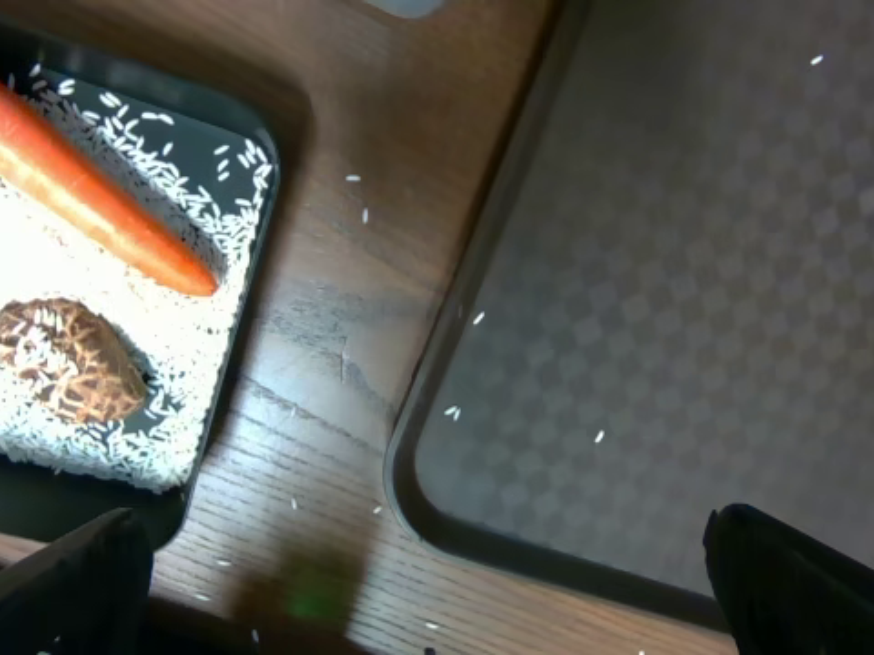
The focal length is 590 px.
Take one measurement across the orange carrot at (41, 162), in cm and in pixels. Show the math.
Actual size: about 2.6 cm
Edge pixels: (21, 190), (61, 136)
Size in the image = sqrt((61 - 21)^2 + (190 - 136)^2) = 67 px
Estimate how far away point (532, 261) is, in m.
0.270
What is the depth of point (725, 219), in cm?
27.5
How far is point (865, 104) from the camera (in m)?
0.271
